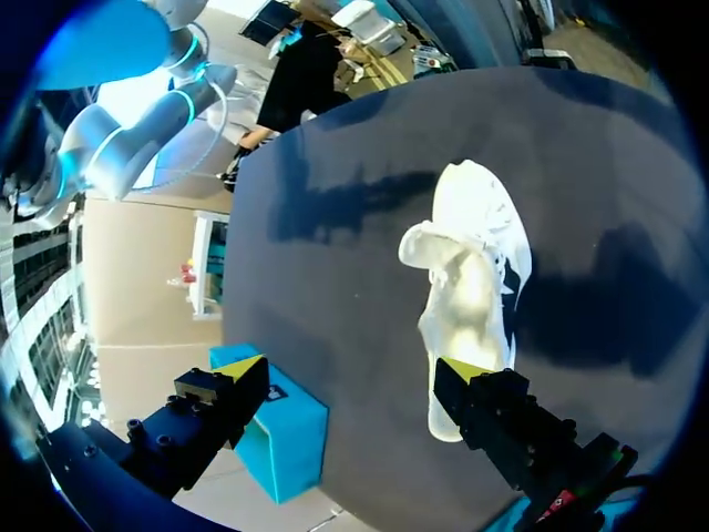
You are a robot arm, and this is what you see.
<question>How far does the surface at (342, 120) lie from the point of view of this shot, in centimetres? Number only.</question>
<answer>42.0</answer>
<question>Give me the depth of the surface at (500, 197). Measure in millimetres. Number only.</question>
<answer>187</answer>
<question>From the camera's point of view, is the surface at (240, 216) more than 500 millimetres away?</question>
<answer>Yes.</answer>
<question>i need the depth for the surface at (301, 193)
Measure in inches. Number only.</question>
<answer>19.5</answer>
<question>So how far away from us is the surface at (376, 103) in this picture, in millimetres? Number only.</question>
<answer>362</answer>
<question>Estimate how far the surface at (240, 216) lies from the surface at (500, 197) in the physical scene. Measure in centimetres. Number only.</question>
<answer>77.9</answer>
